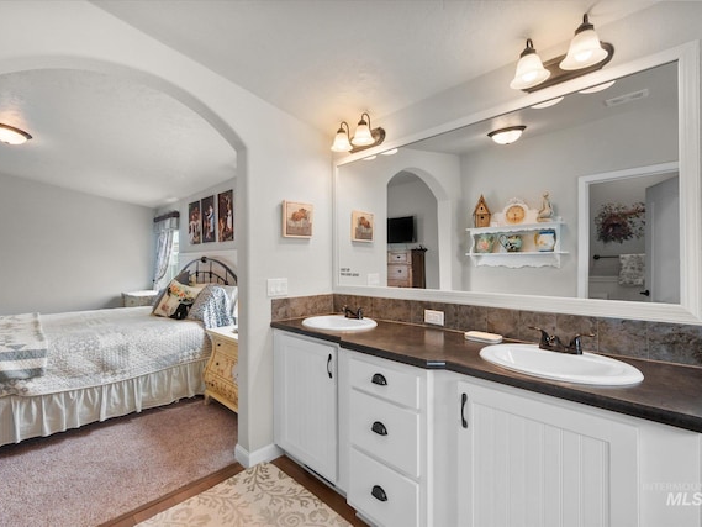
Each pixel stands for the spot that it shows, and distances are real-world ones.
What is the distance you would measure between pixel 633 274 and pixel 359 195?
1.59 meters

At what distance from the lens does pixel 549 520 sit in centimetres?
103

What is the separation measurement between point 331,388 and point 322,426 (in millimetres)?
243

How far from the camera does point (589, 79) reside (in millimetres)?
1408

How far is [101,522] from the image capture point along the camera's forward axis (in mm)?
1531

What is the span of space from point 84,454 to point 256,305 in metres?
1.58

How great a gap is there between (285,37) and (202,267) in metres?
3.71

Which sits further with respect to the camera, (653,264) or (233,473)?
(233,473)

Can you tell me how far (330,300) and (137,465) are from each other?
5.33 feet

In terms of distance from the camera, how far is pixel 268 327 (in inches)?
81.0

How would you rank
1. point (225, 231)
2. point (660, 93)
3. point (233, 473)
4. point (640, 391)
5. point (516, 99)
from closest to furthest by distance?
point (640, 391), point (660, 93), point (516, 99), point (233, 473), point (225, 231)

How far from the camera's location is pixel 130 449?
2131 millimetres

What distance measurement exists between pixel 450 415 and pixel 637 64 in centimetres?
155

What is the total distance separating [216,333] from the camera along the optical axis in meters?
2.69

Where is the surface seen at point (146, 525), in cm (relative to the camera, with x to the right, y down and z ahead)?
(-100, 128, 151)

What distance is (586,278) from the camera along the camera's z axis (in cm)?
144

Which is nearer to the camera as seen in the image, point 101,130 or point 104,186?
point 101,130

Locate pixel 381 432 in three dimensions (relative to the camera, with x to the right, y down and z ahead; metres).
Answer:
(0.13, 0.75, 1.41)

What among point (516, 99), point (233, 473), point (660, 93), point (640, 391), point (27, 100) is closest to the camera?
point (640, 391)

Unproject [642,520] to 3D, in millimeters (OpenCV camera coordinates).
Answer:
(788, 698, 906)

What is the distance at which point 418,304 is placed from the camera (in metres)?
2.00

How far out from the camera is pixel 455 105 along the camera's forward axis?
1.83m

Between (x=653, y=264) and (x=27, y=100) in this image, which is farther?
(x=27, y=100)
